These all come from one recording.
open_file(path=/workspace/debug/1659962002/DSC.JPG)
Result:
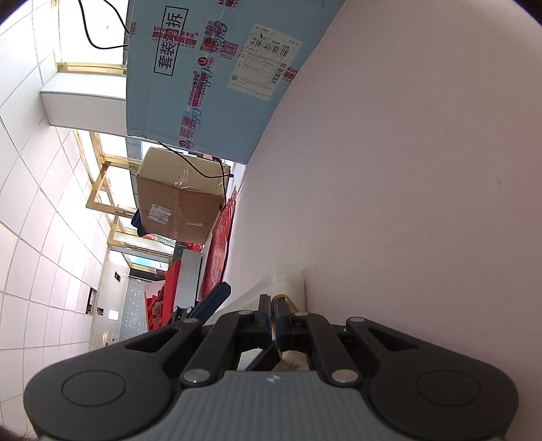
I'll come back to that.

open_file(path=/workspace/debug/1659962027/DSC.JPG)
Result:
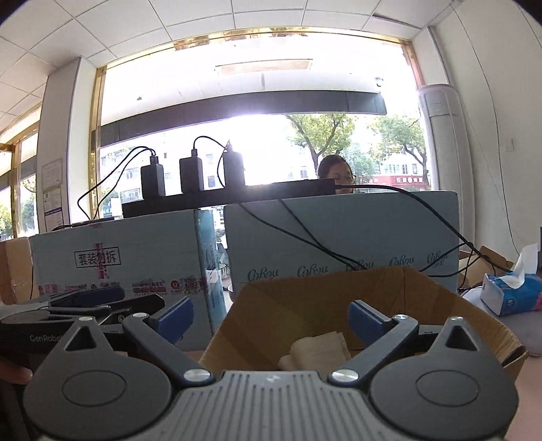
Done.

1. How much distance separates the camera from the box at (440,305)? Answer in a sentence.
The box at (440,305) sits about 293 millimetres away.
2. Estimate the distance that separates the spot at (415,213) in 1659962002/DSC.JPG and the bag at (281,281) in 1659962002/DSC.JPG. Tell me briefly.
Straight line: 114 millimetres.
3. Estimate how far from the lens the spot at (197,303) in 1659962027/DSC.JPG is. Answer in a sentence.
Its depth is about 431 millimetres.
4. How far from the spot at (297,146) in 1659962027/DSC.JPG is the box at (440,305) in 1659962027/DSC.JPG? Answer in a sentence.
They're about 3629 millimetres apart.
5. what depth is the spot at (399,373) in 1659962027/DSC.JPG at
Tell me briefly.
53 millimetres.
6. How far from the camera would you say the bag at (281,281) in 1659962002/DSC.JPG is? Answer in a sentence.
The depth is 189 millimetres.
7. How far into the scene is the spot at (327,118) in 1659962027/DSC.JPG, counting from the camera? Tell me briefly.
3514 millimetres.
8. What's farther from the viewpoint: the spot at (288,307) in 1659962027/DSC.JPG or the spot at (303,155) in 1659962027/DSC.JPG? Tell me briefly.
The spot at (303,155) in 1659962027/DSC.JPG, I'd say.
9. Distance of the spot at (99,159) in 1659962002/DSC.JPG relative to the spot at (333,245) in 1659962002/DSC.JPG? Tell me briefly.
3843 millimetres
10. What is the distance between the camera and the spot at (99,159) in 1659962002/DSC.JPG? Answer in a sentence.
It's 2850 millimetres away.
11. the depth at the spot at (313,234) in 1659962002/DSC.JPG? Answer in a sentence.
It's 193 millimetres away.
